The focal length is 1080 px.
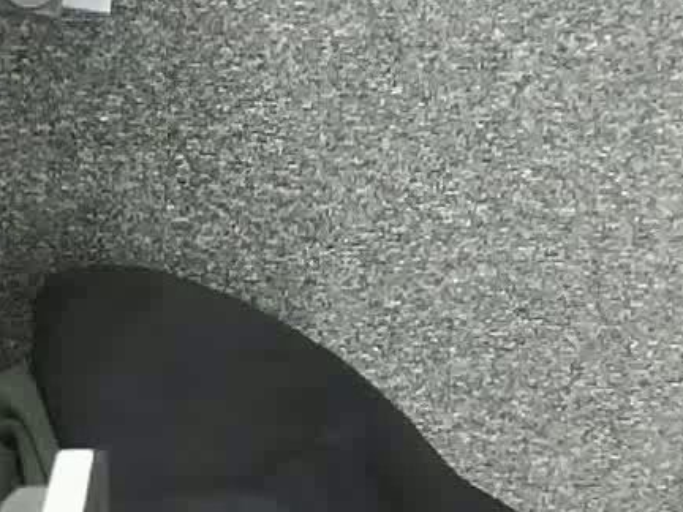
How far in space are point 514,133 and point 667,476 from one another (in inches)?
20.32

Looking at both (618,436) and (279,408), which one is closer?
(279,408)

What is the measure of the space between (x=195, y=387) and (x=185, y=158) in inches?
20.78

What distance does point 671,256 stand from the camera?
141.8 cm

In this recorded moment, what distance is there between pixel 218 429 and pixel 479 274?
0.71m

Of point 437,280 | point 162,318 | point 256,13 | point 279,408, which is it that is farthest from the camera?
point 437,280

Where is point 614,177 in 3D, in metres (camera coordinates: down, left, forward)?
(-0.090, -0.320, 1.373)

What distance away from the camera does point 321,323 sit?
1.29 metres

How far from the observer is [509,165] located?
4.354 feet

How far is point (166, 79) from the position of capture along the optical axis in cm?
118.6

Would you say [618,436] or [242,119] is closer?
[242,119]

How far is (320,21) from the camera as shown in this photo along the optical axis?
4.020 ft

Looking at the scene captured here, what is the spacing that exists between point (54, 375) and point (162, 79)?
52.6 cm

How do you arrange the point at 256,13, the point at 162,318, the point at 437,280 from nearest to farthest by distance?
the point at 162,318, the point at 256,13, the point at 437,280

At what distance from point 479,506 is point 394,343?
0.67m

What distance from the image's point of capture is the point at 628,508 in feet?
4.84

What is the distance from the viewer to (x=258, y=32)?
120.7cm

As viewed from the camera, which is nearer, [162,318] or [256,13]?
[162,318]

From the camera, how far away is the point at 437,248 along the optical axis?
52.00 inches

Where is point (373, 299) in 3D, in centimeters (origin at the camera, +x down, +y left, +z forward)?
(5.3, -3.6, 130.8)

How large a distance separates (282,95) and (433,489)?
0.66 metres

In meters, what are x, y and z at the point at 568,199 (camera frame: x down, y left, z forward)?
(-0.063, -0.265, 1.360)

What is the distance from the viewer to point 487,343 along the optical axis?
136.4 centimetres
